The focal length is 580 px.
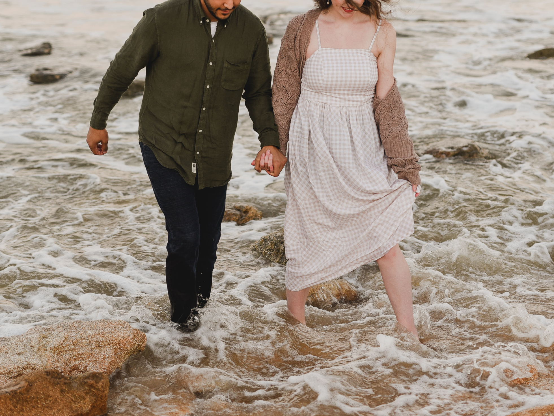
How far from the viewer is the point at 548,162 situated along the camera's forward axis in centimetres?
681

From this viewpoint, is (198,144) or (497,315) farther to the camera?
(497,315)

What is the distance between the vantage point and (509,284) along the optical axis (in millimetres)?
4157

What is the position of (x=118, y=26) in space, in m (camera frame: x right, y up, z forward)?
(-4.70, 5.38, 16.99)

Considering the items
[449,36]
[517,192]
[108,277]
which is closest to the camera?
[108,277]

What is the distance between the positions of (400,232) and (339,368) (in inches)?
31.5

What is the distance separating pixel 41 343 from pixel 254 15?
2058 millimetres

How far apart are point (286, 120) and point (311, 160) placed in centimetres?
27

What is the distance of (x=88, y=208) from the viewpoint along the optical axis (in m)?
5.82

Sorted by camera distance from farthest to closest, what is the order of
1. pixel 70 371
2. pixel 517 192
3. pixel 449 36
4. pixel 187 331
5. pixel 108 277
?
pixel 449 36 > pixel 517 192 > pixel 108 277 > pixel 187 331 > pixel 70 371

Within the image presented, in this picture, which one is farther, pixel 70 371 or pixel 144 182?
pixel 144 182

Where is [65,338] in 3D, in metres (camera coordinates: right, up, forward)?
(-1.11, -0.68, 3.01)

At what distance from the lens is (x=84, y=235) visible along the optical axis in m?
5.21

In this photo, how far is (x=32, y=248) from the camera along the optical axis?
4.89m

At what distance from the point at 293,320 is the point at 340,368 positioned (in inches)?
22.1

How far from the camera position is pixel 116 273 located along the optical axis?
4.49 metres

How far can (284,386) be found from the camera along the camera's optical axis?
2.95m

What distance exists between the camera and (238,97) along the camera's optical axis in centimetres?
318

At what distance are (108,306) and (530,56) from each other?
11.4 metres

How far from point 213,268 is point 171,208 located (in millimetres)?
1414

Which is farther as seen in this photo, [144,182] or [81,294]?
[144,182]

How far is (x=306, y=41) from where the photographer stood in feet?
10.0

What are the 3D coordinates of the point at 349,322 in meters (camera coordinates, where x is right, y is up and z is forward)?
(0.47, -0.74, 3.74)
